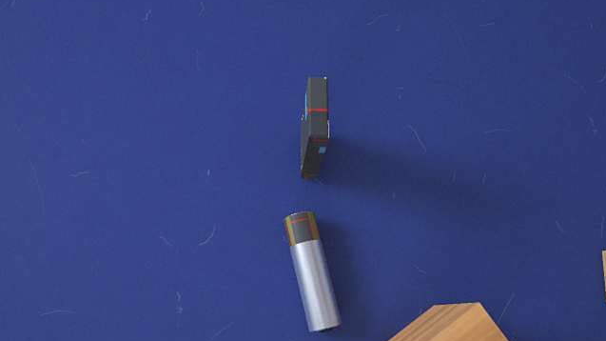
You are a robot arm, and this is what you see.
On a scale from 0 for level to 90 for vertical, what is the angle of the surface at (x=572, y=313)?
~0°
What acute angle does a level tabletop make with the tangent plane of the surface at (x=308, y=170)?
~90°
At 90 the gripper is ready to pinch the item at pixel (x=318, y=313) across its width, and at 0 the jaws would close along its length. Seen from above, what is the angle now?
~75°
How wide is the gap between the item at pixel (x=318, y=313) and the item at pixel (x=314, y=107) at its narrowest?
~18 millimetres
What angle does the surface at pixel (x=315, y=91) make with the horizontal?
~2°
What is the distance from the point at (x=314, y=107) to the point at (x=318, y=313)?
~85 millimetres
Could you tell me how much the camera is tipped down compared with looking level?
~72°
